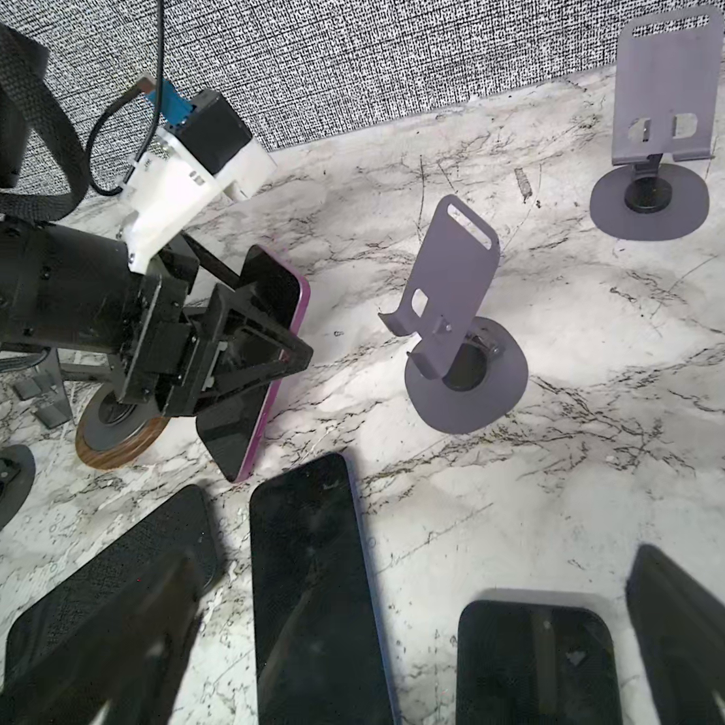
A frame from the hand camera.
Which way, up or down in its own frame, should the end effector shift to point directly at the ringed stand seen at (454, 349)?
down
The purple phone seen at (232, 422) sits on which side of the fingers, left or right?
left
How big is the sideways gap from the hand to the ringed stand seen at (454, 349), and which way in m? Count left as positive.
-0.018
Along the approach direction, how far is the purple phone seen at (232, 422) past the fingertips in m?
0.176
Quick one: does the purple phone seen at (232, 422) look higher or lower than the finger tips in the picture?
higher
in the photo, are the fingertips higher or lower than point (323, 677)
higher
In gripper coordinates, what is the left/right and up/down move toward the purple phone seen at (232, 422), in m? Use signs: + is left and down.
(0.129, 0.100)
